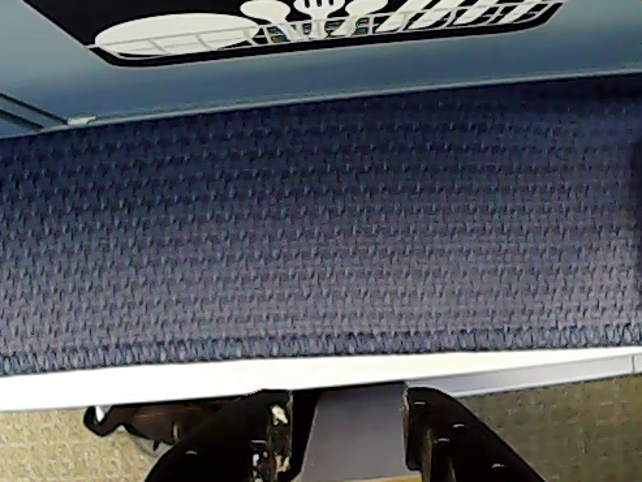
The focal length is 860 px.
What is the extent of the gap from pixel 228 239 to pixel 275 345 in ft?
0.155

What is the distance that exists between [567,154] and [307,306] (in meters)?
0.121

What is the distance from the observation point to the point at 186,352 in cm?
34.2

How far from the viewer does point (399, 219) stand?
1.118 feet

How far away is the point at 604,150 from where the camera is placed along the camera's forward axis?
13.37 inches

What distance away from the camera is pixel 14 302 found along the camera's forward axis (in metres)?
0.340

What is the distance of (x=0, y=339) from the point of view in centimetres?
34.1

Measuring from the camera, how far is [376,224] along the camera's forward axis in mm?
341

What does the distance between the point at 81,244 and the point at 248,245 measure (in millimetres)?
66

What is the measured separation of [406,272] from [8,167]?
0.164 m

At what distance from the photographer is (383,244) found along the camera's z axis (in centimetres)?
34.2

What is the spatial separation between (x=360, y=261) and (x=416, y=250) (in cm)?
2.3

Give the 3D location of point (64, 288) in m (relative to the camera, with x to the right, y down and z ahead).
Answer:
(-0.103, 0.019, 0.339)

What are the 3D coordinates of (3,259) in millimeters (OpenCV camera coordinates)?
(-127, 8, 337)

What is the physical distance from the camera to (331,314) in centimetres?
34.4

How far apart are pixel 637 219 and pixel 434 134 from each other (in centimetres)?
9.1

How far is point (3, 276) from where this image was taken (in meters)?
0.338

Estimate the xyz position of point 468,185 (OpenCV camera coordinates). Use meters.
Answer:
(0.059, -0.022, 0.340)
